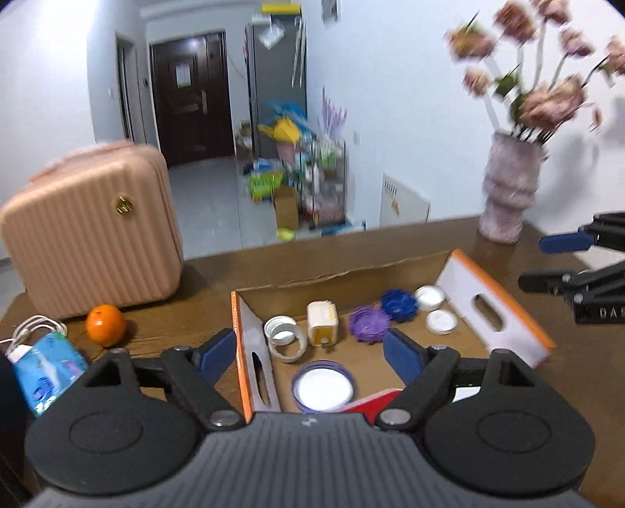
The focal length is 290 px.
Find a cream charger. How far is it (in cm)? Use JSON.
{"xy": [322, 322], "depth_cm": 33.8}
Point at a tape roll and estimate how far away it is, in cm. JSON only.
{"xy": [284, 338], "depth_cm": 35.4}
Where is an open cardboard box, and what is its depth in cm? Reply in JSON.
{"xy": [344, 278], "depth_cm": 38.0}
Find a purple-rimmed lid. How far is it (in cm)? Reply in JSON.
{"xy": [324, 387], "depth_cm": 30.4}
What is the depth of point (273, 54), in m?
2.262
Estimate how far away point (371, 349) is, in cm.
35.0
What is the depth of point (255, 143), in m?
2.826
